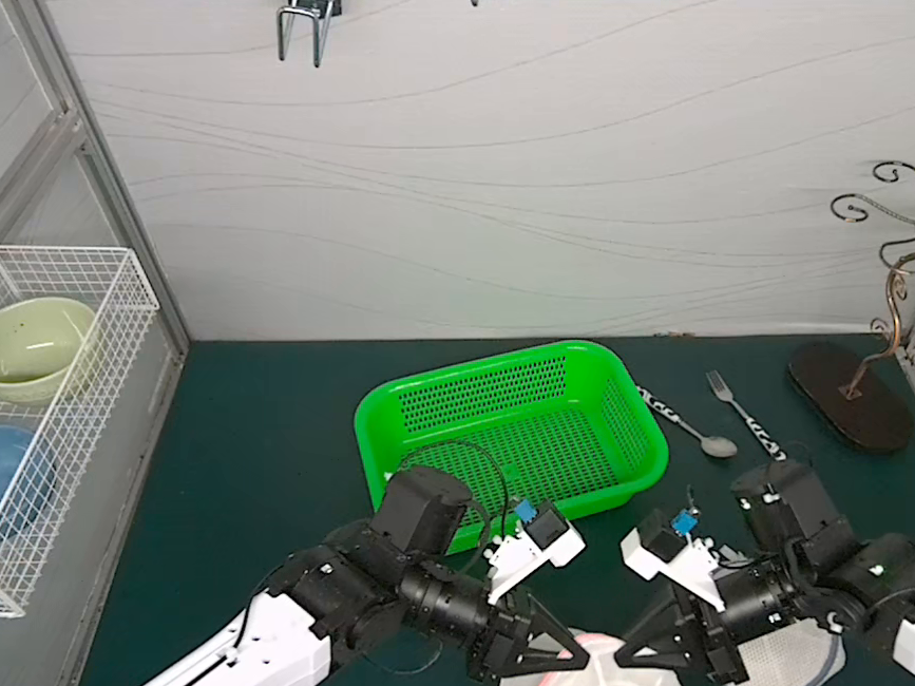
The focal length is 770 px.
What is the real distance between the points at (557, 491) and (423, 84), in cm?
54.9
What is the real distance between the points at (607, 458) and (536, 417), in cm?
12.4
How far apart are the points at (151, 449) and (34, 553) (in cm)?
53.3
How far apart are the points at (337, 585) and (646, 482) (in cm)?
49.0
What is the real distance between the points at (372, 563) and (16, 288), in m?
0.52
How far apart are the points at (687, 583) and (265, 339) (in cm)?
87.7
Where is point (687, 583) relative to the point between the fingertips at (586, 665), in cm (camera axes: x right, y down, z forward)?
7.9, -8.1, -4.2
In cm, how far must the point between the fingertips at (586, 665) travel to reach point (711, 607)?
12.2
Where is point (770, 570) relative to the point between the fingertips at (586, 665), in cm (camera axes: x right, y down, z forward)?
15.6, -8.5, -1.2
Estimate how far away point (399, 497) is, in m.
0.60
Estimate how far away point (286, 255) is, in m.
1.15
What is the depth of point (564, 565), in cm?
63.8
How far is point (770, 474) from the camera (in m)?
0.63
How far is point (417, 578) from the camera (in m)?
0.63
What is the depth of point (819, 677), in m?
0.84
